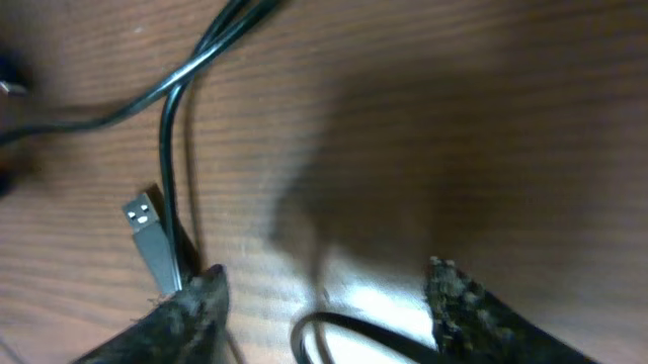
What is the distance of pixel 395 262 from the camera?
103 mm

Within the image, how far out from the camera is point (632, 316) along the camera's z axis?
0.085 m

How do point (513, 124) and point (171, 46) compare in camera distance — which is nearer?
point (513, 124)

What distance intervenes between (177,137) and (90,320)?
0.342ft

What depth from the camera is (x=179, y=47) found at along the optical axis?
0.117 metres

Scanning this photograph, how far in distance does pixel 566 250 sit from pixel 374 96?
6.7cm

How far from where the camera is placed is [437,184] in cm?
9.6

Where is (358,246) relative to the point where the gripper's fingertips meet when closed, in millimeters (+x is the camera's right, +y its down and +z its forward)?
(12, -14, 11)

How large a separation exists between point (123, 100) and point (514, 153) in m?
0.139

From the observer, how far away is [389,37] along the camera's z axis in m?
0.094

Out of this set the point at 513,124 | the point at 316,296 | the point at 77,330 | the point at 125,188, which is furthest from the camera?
the point at 77,330

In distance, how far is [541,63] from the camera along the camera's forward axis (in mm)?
83

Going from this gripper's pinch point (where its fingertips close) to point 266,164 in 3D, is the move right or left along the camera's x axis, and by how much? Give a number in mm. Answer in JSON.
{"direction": "left", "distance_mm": 18}

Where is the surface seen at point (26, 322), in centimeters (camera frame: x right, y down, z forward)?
(-15.4, 7.4, 17.1)

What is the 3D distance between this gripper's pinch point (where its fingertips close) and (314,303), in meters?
0.021

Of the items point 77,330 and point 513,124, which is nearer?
point 513,124

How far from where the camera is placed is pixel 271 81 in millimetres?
108

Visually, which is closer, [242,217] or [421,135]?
[421,135]

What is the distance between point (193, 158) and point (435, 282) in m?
0.093

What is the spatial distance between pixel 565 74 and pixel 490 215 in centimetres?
4.1

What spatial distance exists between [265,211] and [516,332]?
8.0 cm

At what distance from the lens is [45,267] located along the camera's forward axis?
0.523 ft

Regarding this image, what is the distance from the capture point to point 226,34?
0.107 m

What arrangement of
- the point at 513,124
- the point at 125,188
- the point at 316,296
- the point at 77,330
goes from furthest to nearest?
the point at 77,330 > the point at 125,188 > the point at 316,296 > the point at 513,124

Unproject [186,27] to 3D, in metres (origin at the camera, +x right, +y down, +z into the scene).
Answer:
(-0.047, -0.054, 0.115)

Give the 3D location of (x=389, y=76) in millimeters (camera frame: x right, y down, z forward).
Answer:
(20, -30, 96)

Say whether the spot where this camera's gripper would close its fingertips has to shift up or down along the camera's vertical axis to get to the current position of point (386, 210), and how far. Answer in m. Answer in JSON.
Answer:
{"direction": "up", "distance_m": 0.025}
